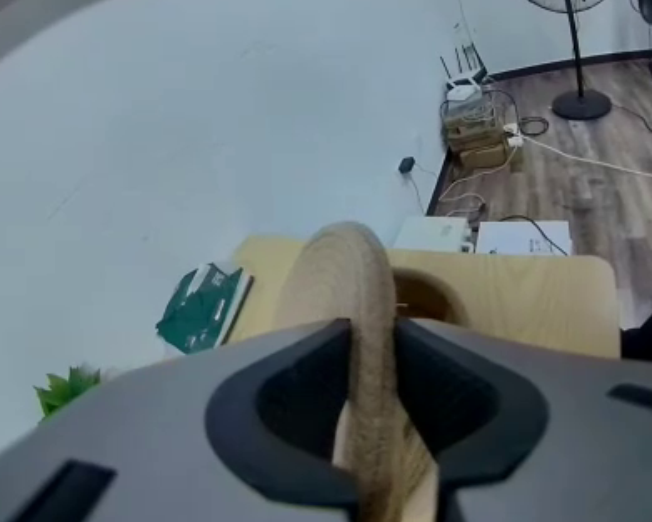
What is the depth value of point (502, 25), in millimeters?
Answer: 1162 millimeters
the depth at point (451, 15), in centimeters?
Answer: 126.6 centimeters
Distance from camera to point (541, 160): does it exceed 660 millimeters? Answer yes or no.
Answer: yes
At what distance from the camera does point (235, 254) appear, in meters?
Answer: 0.560 meters
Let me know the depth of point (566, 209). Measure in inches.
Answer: 33.8 inches
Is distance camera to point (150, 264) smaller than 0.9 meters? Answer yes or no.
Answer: yes
